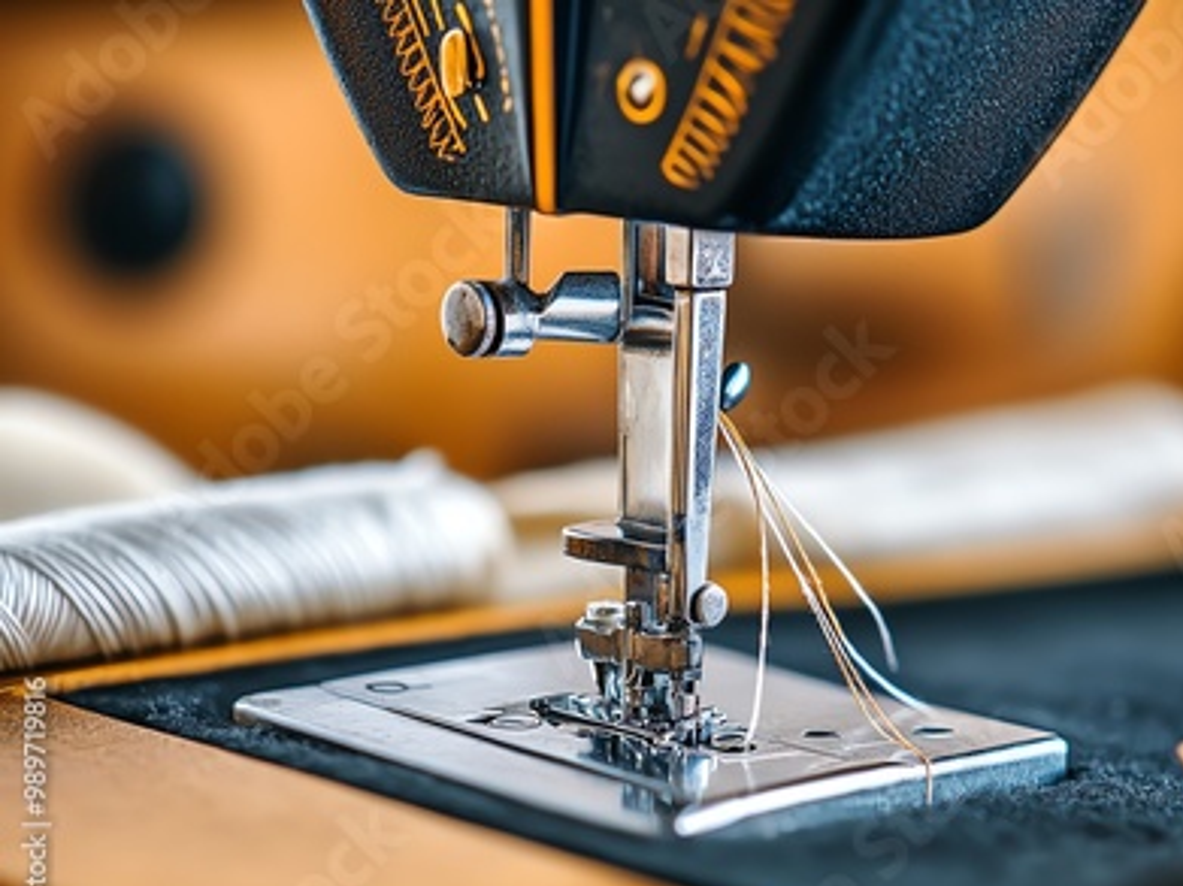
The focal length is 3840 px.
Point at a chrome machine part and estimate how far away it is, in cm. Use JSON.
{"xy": [655, 769], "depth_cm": 40.6}
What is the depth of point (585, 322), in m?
0.416
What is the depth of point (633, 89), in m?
0.388
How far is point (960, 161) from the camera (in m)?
0.408
